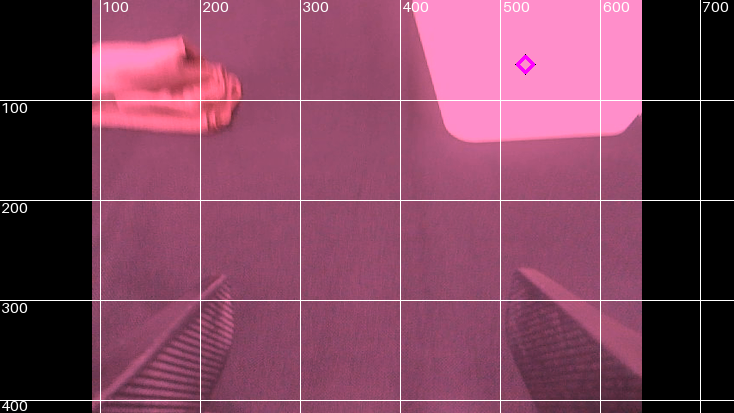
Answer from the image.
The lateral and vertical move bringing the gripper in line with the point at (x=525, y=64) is 14.2 centimeters right and 4.1 centimeters up.
